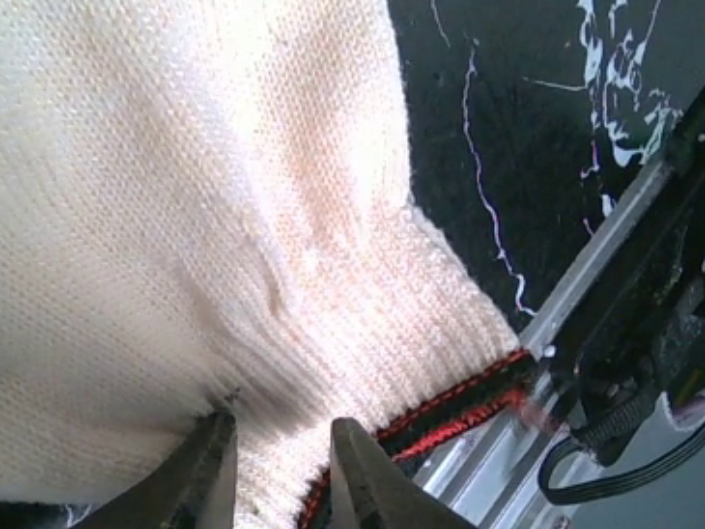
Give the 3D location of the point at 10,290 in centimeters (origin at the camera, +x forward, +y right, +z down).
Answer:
(10.3, -4.8, 0.4)

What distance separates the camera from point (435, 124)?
18.8cm

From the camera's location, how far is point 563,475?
0.274 meters

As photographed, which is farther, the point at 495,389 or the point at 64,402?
the point at 495,389

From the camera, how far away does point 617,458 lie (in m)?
0.294

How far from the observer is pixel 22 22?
99 millimetres

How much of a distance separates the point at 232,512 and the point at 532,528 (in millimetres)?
165

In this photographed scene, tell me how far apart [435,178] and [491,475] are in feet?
0.358

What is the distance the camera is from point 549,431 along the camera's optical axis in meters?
0.269

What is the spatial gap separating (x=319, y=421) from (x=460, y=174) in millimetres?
83

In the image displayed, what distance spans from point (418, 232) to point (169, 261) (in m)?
0.054

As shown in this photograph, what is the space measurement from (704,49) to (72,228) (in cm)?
24.7

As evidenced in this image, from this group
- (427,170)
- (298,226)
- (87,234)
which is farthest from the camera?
(427,170)

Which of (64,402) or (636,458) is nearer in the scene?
(64,402)

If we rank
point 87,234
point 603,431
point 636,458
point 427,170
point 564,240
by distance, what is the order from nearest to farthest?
point 87,234, point 427,170, point 564,240, point 603,431, point 636,458

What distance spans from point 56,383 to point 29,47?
0.160 feet

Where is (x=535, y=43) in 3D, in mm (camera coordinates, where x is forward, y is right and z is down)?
(209, 48, -58)

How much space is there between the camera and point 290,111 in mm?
132

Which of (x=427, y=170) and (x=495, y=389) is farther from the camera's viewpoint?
(x=427, y=170)

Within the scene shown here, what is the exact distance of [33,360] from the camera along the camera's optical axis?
4.28 inches

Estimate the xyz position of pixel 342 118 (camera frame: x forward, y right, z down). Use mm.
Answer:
(137, -2, -25)

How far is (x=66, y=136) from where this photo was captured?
106 millimetres

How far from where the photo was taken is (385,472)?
109 millimetres
